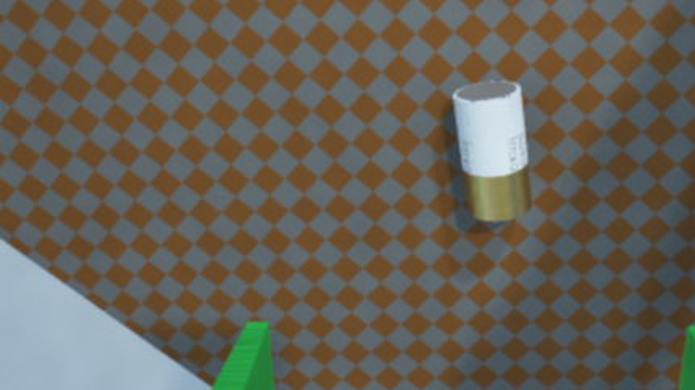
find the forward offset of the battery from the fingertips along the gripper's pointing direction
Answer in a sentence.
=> I'd say 4.5in.
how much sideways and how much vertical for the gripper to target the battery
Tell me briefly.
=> 0.5in right and 0.3in up, roughly.
